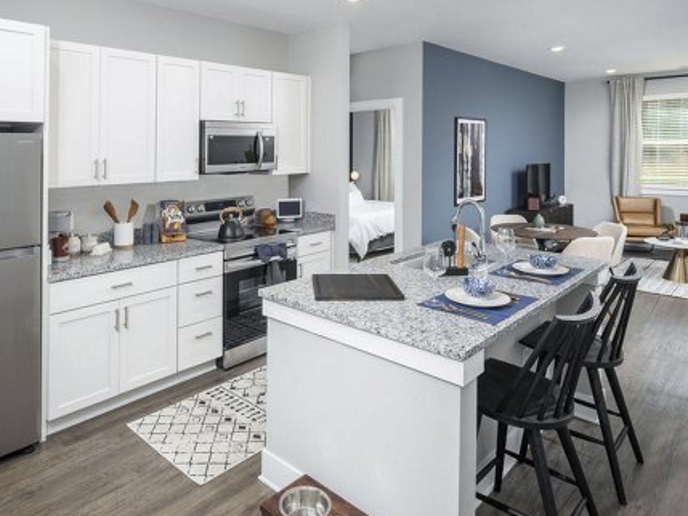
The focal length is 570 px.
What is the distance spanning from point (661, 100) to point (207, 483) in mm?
8676

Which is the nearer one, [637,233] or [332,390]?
[332,390]

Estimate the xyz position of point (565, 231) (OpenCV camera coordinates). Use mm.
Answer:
(2432, -288, 6132)

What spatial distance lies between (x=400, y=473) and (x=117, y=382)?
80.7 inches

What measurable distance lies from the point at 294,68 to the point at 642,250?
6385 mm

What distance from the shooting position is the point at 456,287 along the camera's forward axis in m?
2.52

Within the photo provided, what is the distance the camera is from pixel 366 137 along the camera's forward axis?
9.99 meters

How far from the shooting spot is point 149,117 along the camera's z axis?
12.4 ft

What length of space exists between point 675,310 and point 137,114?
5.21m

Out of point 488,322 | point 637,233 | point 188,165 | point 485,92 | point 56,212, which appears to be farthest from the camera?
point 637,233

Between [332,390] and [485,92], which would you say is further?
[485,92]

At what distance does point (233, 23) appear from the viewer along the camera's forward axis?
185 inches

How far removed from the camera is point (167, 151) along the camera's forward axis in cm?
392

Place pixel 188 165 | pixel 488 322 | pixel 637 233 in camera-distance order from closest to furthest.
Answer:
1. pixel 488 322
2. pixel 188 165
3. pixel 637 233

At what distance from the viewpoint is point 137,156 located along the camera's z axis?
3747 millimetres

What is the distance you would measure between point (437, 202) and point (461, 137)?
0.90 m

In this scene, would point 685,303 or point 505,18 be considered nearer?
point 505,18

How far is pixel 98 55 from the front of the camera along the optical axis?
346 centimetres

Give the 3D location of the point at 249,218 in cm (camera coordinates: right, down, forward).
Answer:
(-78, -32, 477)

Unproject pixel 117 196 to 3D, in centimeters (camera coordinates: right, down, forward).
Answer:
(-156, -42, 400)

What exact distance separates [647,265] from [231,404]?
6576mm

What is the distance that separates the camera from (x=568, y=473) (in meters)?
2.64

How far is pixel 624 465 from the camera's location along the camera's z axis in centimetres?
271
